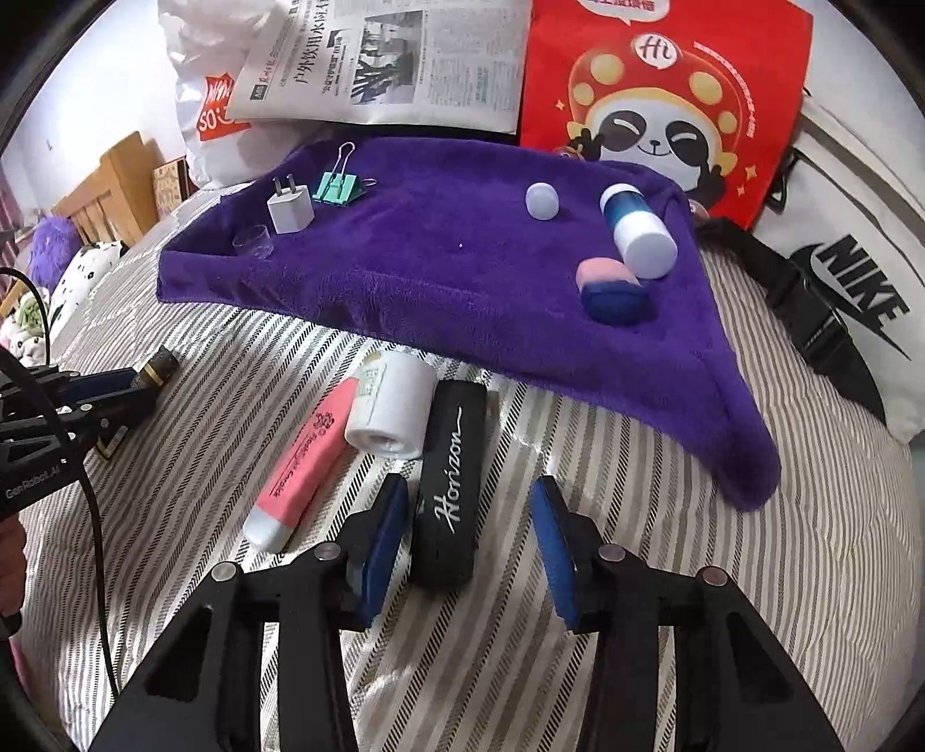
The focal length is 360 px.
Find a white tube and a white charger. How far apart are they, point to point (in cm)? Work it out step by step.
White tube: at (393, 405), depth ≈ 11.6 cm
White charger: at (289, 209), depth ≈ 20.6 cm
Difference across the image ≈ 17.1 cm
Depth difference = 20.6 - 11.6 = 9.0 cm
Straight-line distance = √(difference across the image² + depth difference²) = √(17.1² + 9.0²) = 19.3 cm
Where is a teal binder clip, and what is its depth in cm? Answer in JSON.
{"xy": [339, 185], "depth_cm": 23.6}
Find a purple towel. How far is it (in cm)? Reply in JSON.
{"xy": [451, 249], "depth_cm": 20.2}
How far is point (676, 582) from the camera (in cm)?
6.5
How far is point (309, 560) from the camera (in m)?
0.072
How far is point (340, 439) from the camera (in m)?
0.128
